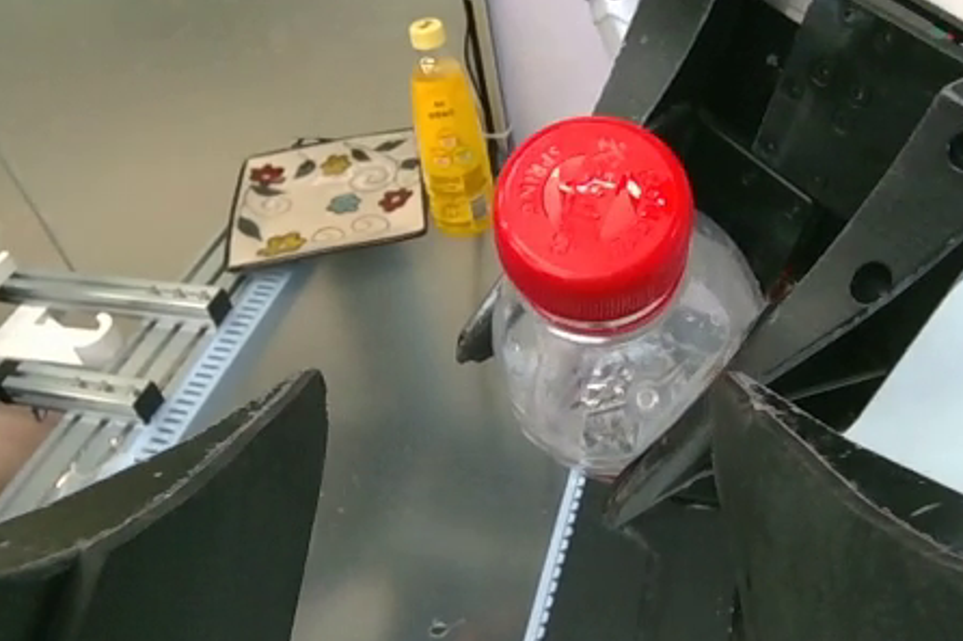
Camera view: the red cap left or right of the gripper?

The red cap? right.

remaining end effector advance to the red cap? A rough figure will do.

14 mm from the fingertips.

